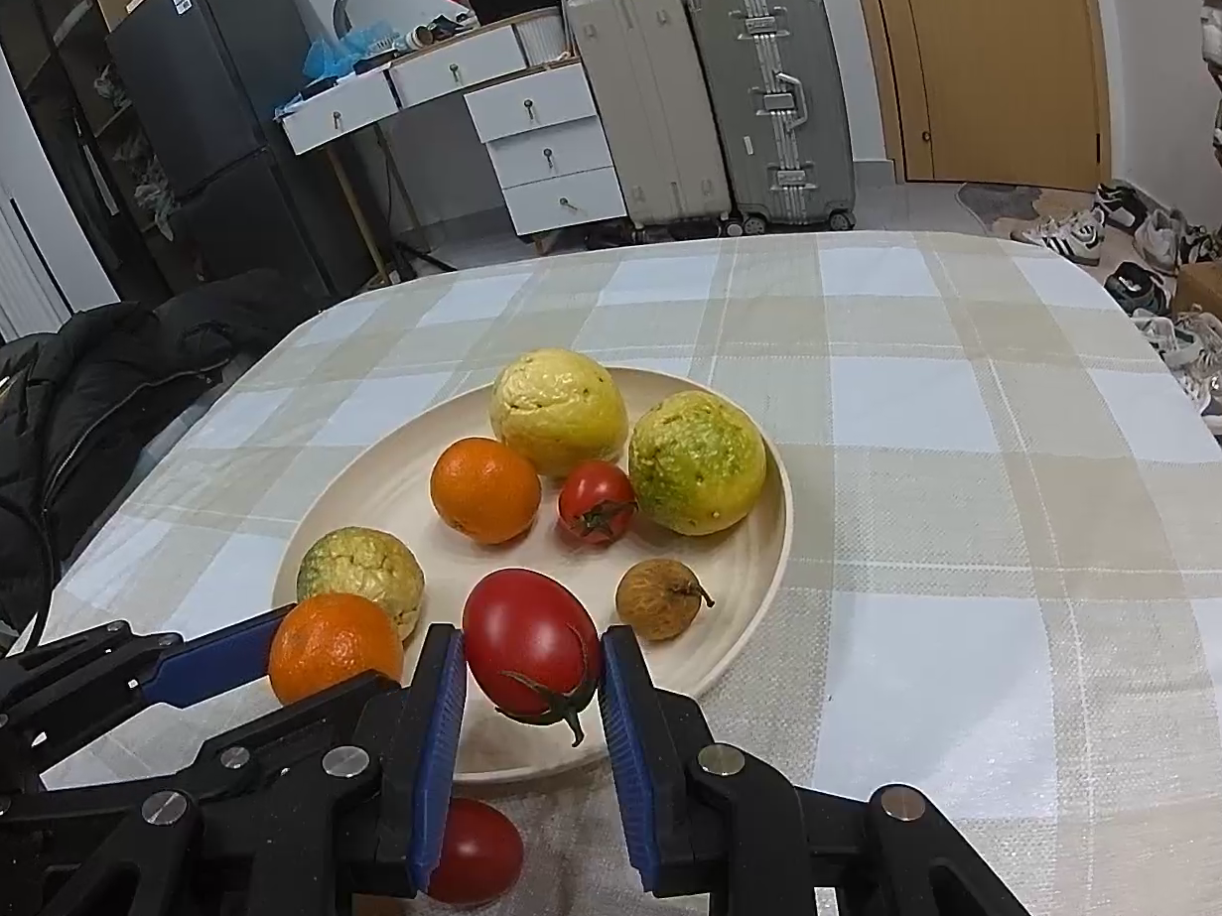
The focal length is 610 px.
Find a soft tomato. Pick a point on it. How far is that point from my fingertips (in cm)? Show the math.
Where the fingertips would meet: pixel (533, 665), depth ≈ 12.9 cm
Soft tomato: pixel (529, 643), depth ≈ 11.1 cm
Forward = object depth - fingertip depth = 11.1 - 12.9 = -1.8 cm
Right of the fingertips ≈ -0.1 cm
Down from the fingertips ≈ -0.9 cm
Total distance = √(forward² + right² + down²) = √((-1.8)² + (-0.1)² + (-0.9)²) = 2.0 cm
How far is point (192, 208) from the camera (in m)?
1.878
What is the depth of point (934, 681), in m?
0.145
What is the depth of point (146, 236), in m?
2.132
